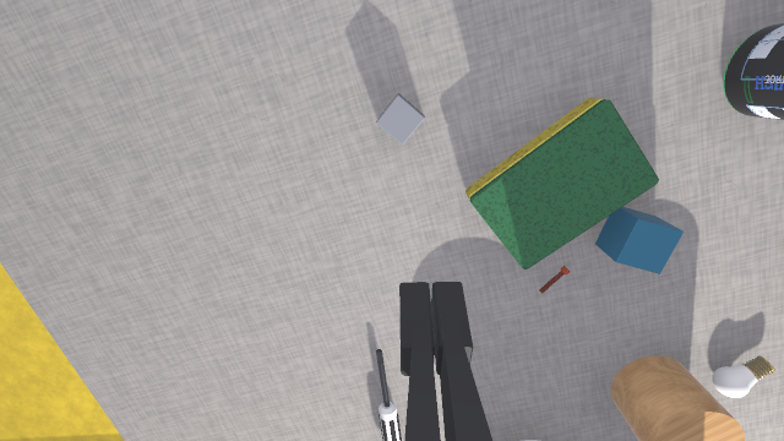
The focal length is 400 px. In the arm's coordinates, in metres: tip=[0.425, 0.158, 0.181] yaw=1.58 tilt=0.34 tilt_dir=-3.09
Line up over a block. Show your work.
Block: at (399, 119)
Spot straight below the gripper: (416, 185)
Offset right in the image ≈ -0.011 m
Offset up in the image ≈ 0.046 m
Image right, in the arm's axes = (cos(yaw), sin(yaw)) = (cos(1.58), sin(1.58)) = (-0.009, 1.000)
Image up, in the arm's axes = (-sin(yaw), cos(yaw)) = (-1.000, -0.009)
Move = offset right * image right + offset up * image up = -0.011 * (-0.009, 1.000) + 0.046 * (-1.000, -0.009) = (-0.046, -0.011) m
New position = tip + move = (0.425, 0.158) + (-0.046, -0.011) = (0.379, 0.147) m
Distance to move = sqrt((-0.046)^2 + (-0.011)^2) = 0.047 m
Lined up to begin with (within 0.02 m)? 0.047 >= 0.02, so no
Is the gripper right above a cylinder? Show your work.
Cylinder: at (670, 403)
Spot straight below the gripper: (416, 185)
Offset right in the image ≈ 0.176 m
Offset up in the image ≈ -0.147 m
Image right, in the arm's axes = (cos(yaw), sin(yaw)) = (cos(1.58), sin(1.58)) = (-0.009, 1.000)
Image up, in the arm's axes = (-sin(yaw), cos(yaw)) = (-1.000, -0.009)
Move = offset right * image right + offset up * image up = 0.176 * (-0.009, 1.000) + (-0.147) * (-1.000, -0.009) = (0.145, 0.177) m
New position = tip + move = (0.425, 0.158) + (0.145, 0.177) = (0.570, 0.335) m
Distance to move = sqrt(0.145^2 + 0.177^2) = 0.229 m
Lined up (within 0.02 m)? 0.229 >= 0.02, so no
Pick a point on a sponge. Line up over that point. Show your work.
Sponge: at (562, 181)
Spot straight below the gripper: (416, 185)
Offset right in the image ≈ 0.090 m
Offset up in the image ≈ 0.007 m
Image right, in the arm's axes = (cos(yaw), sin(yaw)) = (cos(1.58), sin(1.58)) = (-0.009, 1.000)
Image up, in the arm's axes = (-sin(yaw), cos(yaw)) = (-1.000, -0.009)
Move = offset right * image right + offset up * image up = 0.090 * (-0.009, 1.000) + 0.007 * (-1.000, -0.009) = (-0.008, 0.090) m
New position = tip + move = (0.425, 0.158) + (-0.008, 0.090) = (0.417, 0.248) m
Distance to move = sqrt((-0.008)^2 + 0.090^2) = 0.090 m
Lined up to begin with (within 0.02 m)? 0.090 >= 0.02, so no
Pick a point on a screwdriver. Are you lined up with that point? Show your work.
Screwdriver: at (387, 407)
Spot straight below the gripper: (416, 185)
Offset right in the image ≈ -0.024 m
Offset up in the image ≈ -0.186 m
Image right, in the arm's axes = (cos(yaw), sin(yaw)) = (cos(1.58), sin(1.58)) = (-0.009, 1.000)
Image up, in the arm's axes = (-sin(yaw), cos(yaw)) = (-1.000, -0.009)
Move = offset right * image right + offset up * image up = -0.024 * (-0.009, 1.000) + (-0.186) * (-1.000, -0.009) = (0.186, -0.022) m
New position = tip + move = (0.425, 0.158) + (0.186, -0.022) = (0.611, 0.136) m
Distance to move = sqrt(0.186^2 + (-0.022)^2) = 0.187 m
Lined up (within 0.02 m)? 0.187 >= 0.02, so no
